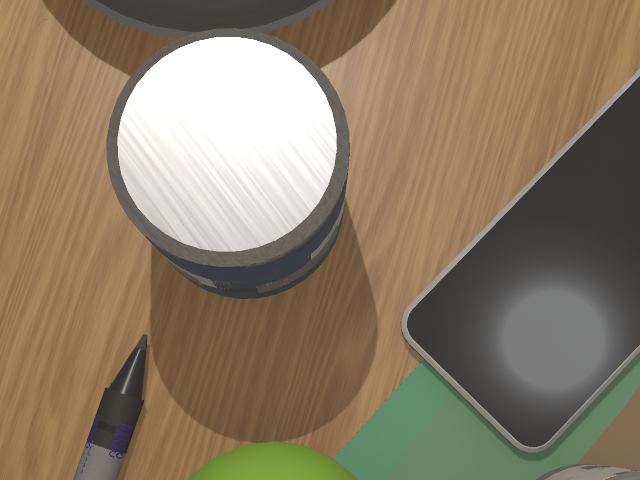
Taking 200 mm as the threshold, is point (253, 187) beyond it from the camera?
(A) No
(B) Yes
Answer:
B
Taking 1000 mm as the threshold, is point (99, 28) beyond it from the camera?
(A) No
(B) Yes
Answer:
A
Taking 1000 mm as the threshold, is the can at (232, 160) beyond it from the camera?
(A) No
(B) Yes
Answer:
A
